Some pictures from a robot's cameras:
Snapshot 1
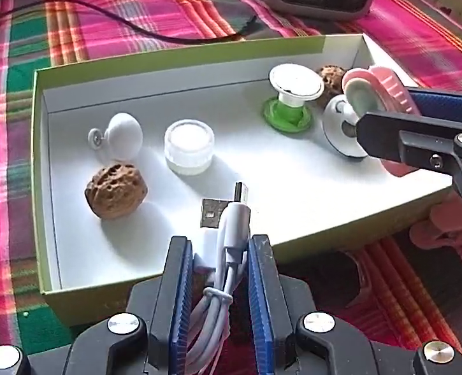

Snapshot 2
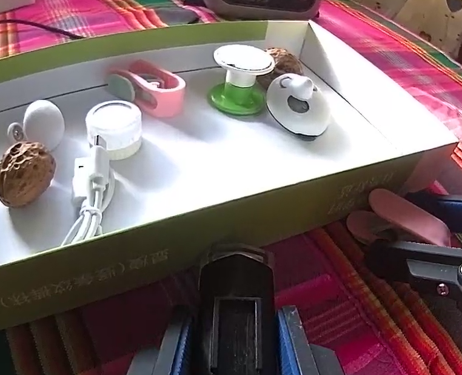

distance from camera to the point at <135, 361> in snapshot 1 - 74 millimeters
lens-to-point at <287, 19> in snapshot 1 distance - 350 millimeters
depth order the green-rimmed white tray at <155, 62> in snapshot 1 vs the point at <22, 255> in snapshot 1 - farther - The green-rimmed white tray at <155, 62> in snapshot 1
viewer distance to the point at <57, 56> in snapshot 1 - 271 millimeters
